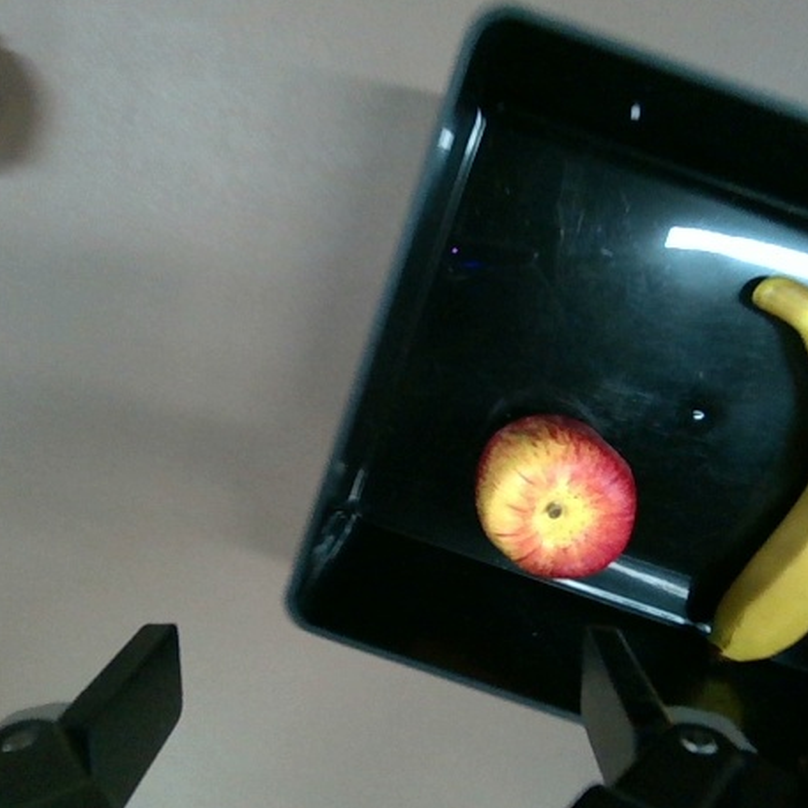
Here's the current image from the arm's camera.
Suppose the camera sits at the origin with axes x right, y down, z forward. Where, in millimetres, is the apple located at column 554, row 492?
=> (55, 36, 289)
